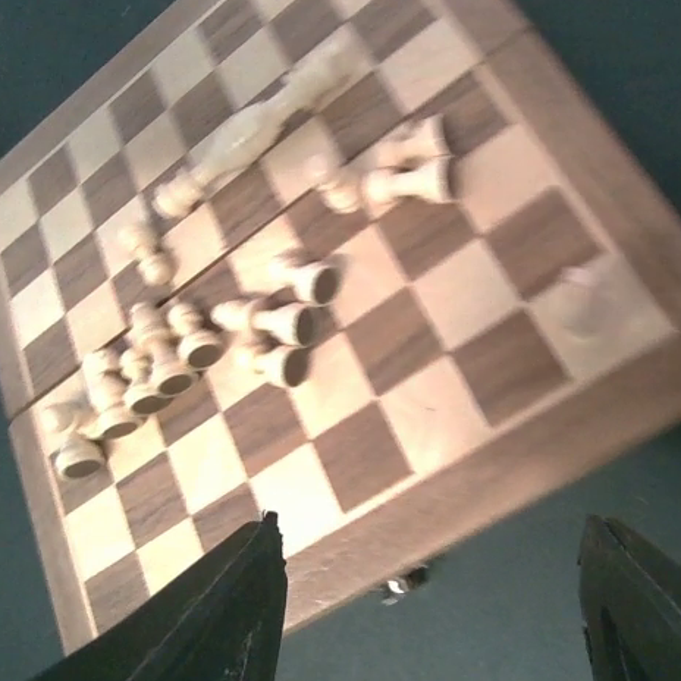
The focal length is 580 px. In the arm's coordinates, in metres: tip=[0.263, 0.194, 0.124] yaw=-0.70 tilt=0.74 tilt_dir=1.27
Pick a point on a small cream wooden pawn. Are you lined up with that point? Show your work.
Small cream wooden pawn: at (151, 333)
Where the gripper would land if lowered vertically: (539, 510)
Gap right in the image ≈ -0.146 m
Gap up in the image ≈ 0.068 m
Image right, in the arm's axes = (cos(yaw), sin(yaw)) = (cos(-0.70), sin(-0.70)) = (0.765, -0.644)
Image up, in the arm's axes = (-sin(yaw), cos(yaw)) = (0.644, 0.765)
Move = gap right · image right + gap up · image up = -0.146 · (0.765, -0.644) + 0.068 · (0.644, 0.765) = (-0.068, 0.146) m
Goal = tip + move = (0.263, 0.194) + (-0.068, 0.146) = (0.195, 0.340) m
Distance to move = √((-0.068)² + 0.146²) = 0.161 m
Lined up (within 0.02 m)? 0.161 ≥ 0.02, so no
